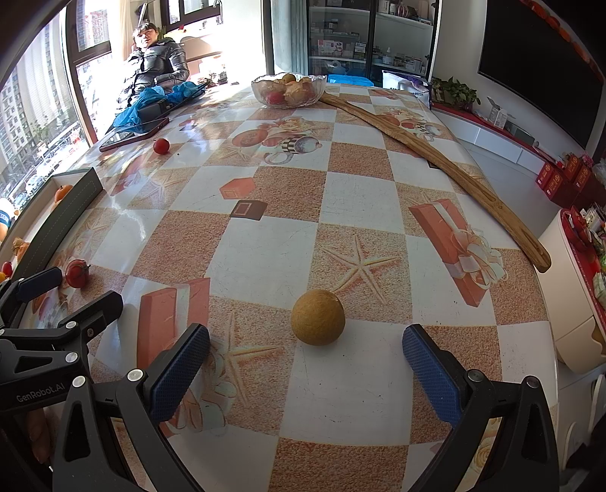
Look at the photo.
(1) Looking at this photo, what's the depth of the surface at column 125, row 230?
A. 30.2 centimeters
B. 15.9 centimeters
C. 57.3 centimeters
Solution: B. 15.9 centimeters
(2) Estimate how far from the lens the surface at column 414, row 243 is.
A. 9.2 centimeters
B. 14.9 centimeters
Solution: B. 14.9 centimeters
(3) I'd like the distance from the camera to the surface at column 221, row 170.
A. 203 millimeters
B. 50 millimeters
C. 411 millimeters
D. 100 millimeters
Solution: A. 203 millimeters
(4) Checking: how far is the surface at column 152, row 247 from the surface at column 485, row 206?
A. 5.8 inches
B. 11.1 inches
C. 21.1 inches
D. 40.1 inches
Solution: B. 11.1 inches
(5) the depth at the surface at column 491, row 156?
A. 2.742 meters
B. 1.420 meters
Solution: B. 1.420 meters
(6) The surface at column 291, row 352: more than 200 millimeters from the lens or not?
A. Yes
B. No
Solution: B. No
